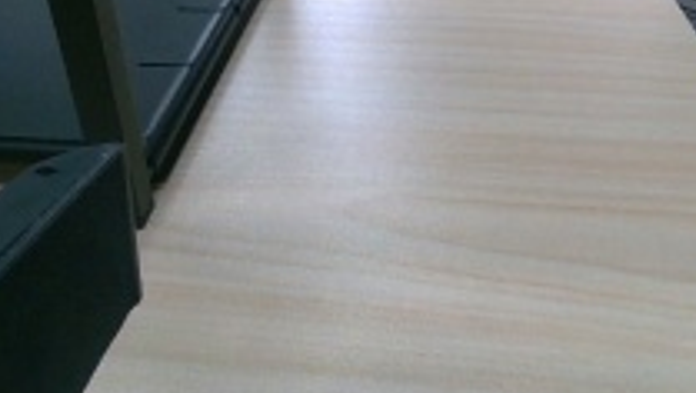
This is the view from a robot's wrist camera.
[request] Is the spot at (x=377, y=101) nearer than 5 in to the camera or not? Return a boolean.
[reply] false
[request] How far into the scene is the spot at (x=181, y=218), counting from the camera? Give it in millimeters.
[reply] About 205 mm.
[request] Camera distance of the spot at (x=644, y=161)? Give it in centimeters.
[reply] I'd say 22.8 cm.
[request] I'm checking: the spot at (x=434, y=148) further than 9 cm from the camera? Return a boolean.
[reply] true
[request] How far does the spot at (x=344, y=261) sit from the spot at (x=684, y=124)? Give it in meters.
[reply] About 0.134 m apart.
